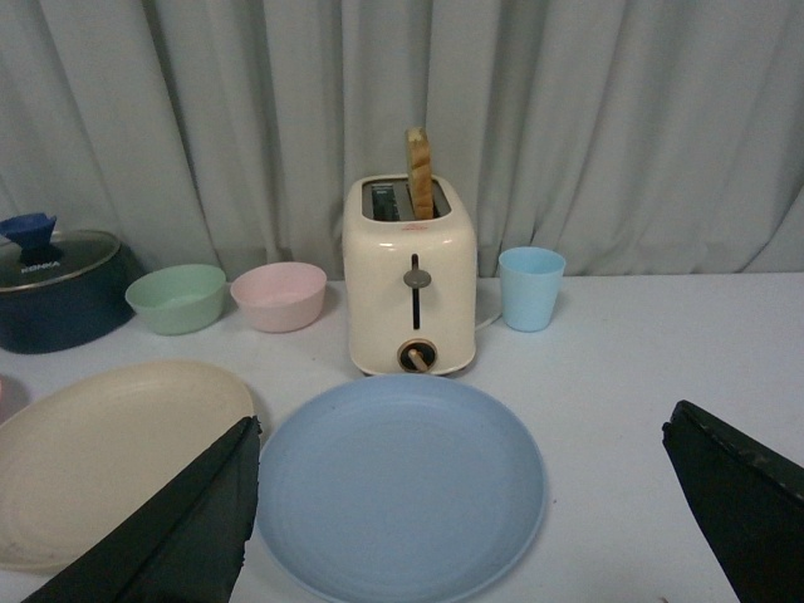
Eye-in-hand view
Prompt: Would a computed width ratio of the cream toaster located at (408, 266) over the light-blue cup located at (532, 282) below one be a mistake?
A: no
B: yes
Response: B

Prompt: A tight bounding box around the cream toaster located at (408, 266) must grow to also include the light-blue cup located at (532, 282). Which side edge has to be pushed outward, the left or right one?
A: left
B: right
Response: B

Prompt: Would pulling the pink bowl located at (269, 283) to the left bring it closer to the centre of the photo?
A: no
B: yes
Response: A

Prompt: If I tell you to grab whichever is farther left in the image, which do you take, the light-blue cup located at (532, 282) or the cream toaster located at (408, 266)?
A: the cream toaster
B: the light-blue cup
Response: A

Prompt: If every pixel's x were replaced by width minus x, which side would the green bowl located at (180, 307) land on, left or right?
A: left
B: right
Response: B

Prompt: Is it a mistake to think the light-blue cup located at (532, 282) is larger in real life than the cream toaster located at (408, 266)?
A: yes
B: no
Response: A

